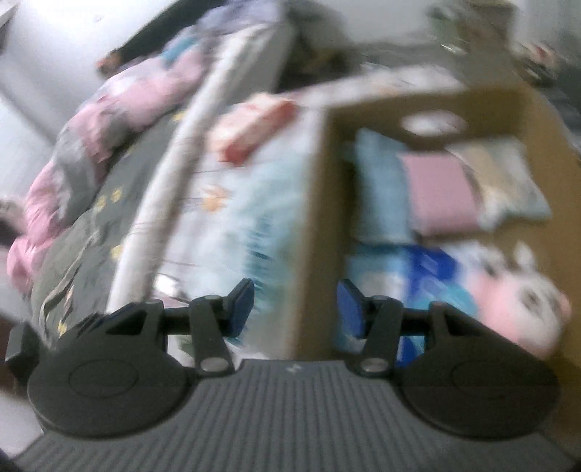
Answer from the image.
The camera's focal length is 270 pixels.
Which one's further back, the plush at <523, 305> or the pink cloth at <439, 192>?
=> pink cloth
distance camera the spot at <443, 203>
In centimeters, please. Leave out the unit.
=> 30
Can you see whether the spot at <385, 264> or the spot at <185, 324> is farther from the camera?
=> spot at <385, 264>
Range to the spot at <211, 46> (centimeters)? Leave out the unit.
=> 113
